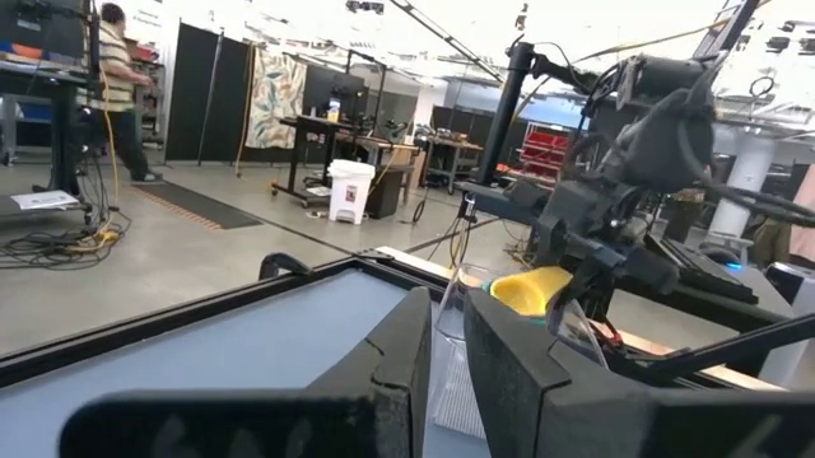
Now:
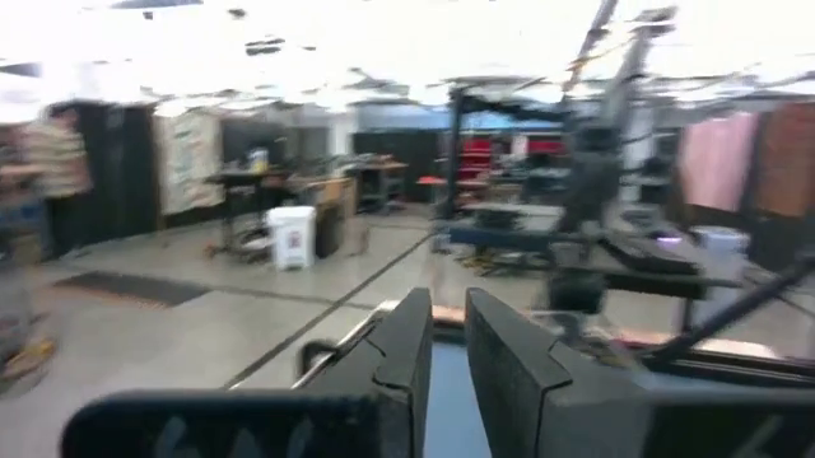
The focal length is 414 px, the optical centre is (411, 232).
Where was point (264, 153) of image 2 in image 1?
[339, 104]
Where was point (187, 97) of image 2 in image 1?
[287, 42]
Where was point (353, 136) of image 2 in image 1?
[434, 109]
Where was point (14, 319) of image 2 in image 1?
[89, 208]
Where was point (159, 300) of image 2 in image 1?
[214, 221]
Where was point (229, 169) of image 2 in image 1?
[307, 115]
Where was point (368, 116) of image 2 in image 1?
[458, 93]
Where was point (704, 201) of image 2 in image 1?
[809, 255]
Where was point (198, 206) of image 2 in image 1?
[275, 146]
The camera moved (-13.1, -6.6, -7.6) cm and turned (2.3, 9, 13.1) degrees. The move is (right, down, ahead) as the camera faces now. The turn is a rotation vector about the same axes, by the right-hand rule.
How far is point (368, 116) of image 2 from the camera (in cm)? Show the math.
Same point in image 1: (458, 93)
Lens distortion: small
With the camera's turn undone = (458, 93) rotated by (-2.3, -9, -13.1) degrees = (363, 112)
Shift in x = 363 - 368 = -5 px, too small to triangulate
Estimated depth ≈ 568.0 cm
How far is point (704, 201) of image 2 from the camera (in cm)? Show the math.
Same point in image 1: (809, 255)
Lens distortion: small
With the camera's turn undone = (809, 255) rotated by (-2.3, -9, -13.1) degrees = (697, 195)
Shift in x = 697 - 704 = -7 px, too small to triangulate
Estimated depth ≈ 434.5 cm
